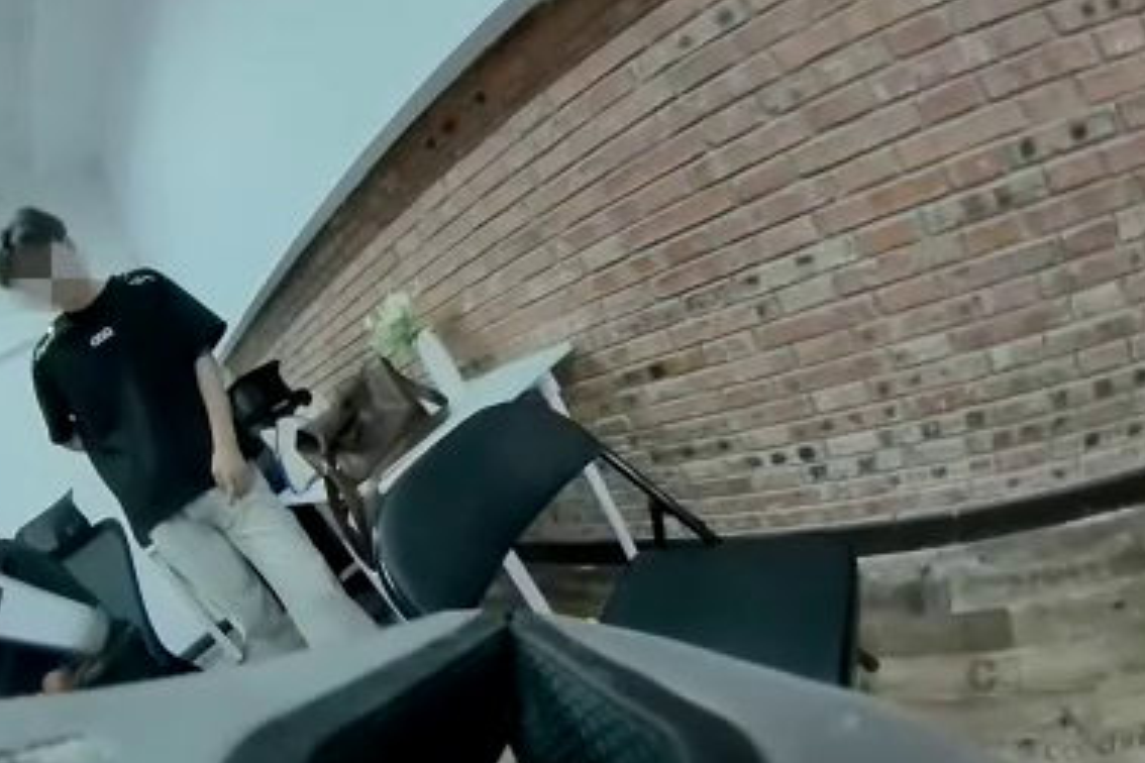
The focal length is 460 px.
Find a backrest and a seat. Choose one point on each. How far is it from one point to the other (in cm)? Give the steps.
Backrest: pixel (452, 519), depth ≈ 59.4 cm
Seat: pixel (773, 604), depth ≈ 53.6 cm
Difference across the image ≈ 44.7 cm
Depth difference = 59.4 - 53.6 = 5.8 cm
Straight-line distance = √(difference across the image² + depth difference²) = √(44.7² + 5.8²) = 45.1 cm
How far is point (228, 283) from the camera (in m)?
1.75
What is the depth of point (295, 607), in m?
1.06
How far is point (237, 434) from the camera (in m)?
1.07
